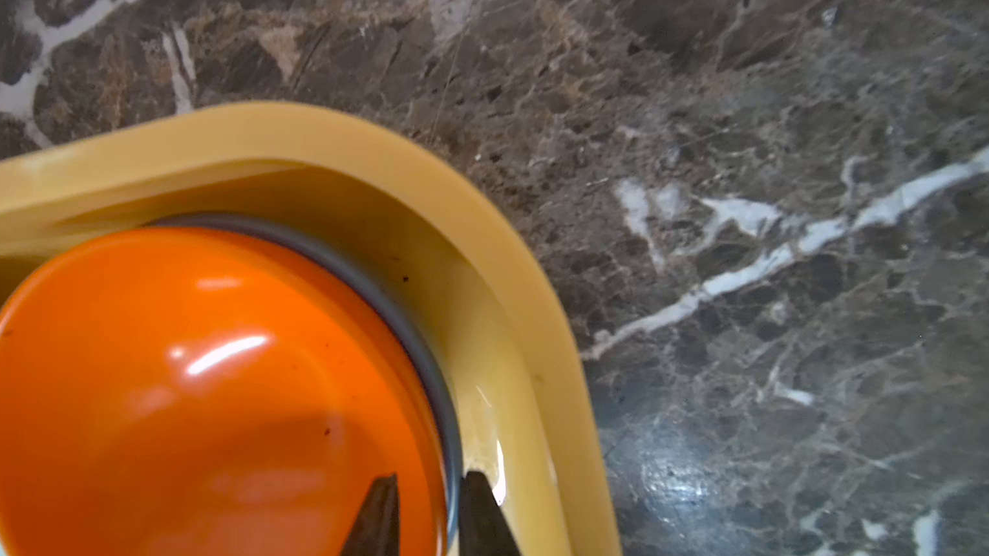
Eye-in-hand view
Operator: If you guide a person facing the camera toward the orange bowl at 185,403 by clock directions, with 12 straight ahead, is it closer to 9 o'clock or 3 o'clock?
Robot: 3 o'clock.
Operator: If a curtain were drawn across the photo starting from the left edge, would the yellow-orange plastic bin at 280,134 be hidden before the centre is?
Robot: Yes.
